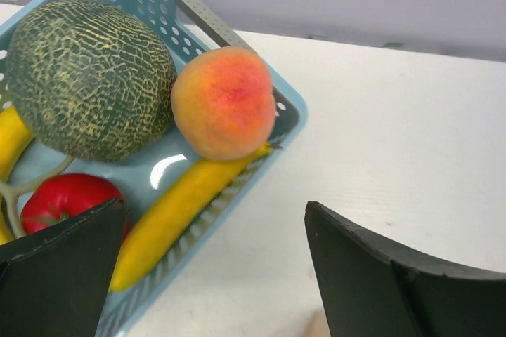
Width-wise, the peach-pink fake fruit comes in at 7 cm.
